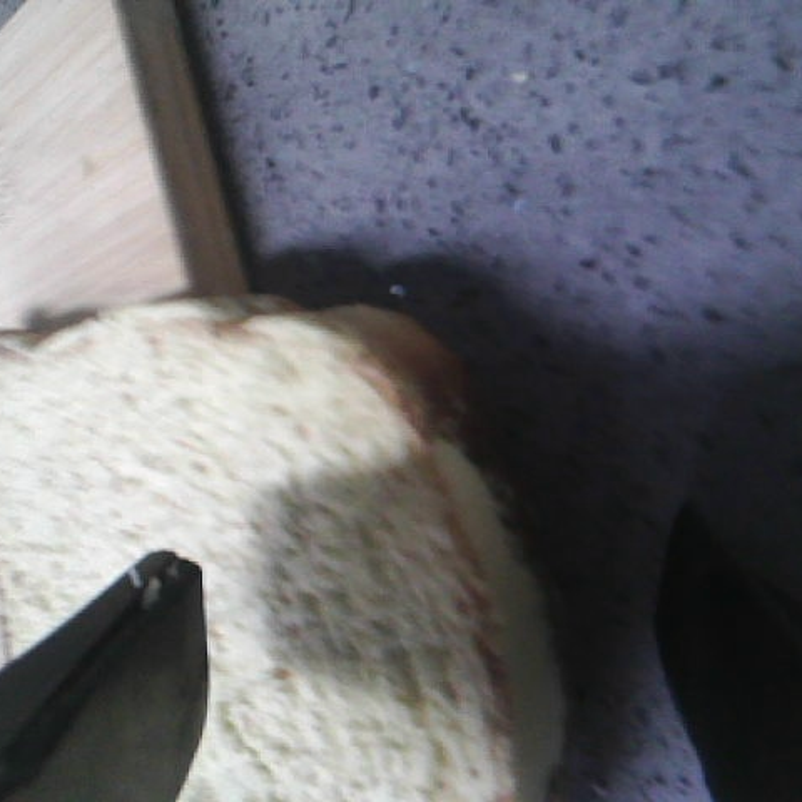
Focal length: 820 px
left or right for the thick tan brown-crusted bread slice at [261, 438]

left

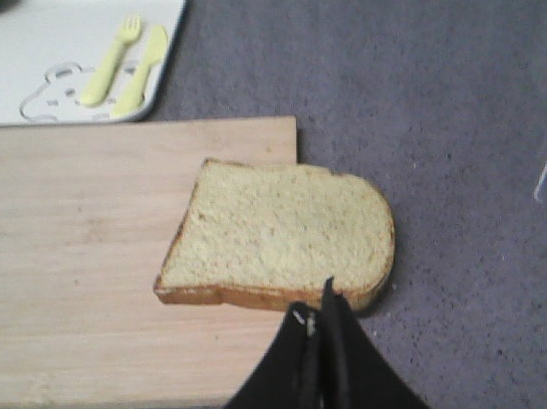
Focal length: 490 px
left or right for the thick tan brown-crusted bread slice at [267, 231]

left

